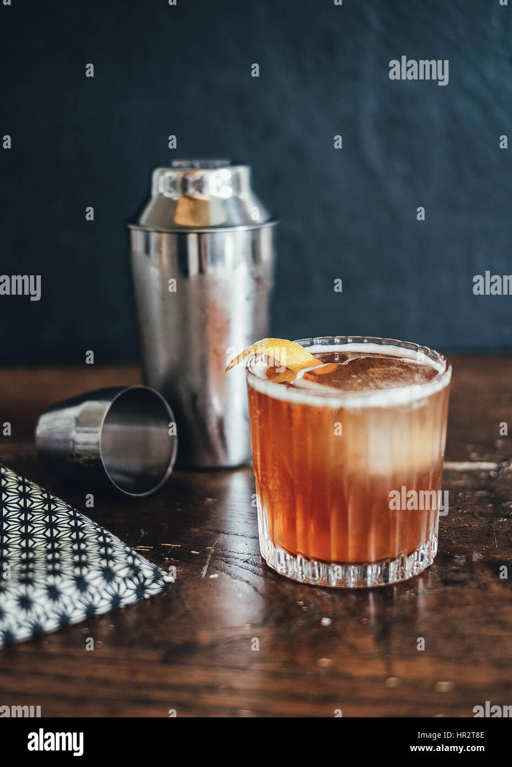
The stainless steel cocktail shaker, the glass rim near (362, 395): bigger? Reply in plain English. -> Physically, out of the glass rim near (362, 395) and the stainless steel cocktail shaker, the larger is the stainless steel cocktail shaker.
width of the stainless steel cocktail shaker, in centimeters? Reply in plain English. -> To grasp the stainless steel cocktail shaker, the gripper must open about 7.1 cm.
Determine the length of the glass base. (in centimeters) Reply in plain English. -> Measured end to end, the glass base is approximately 7.2 cm.
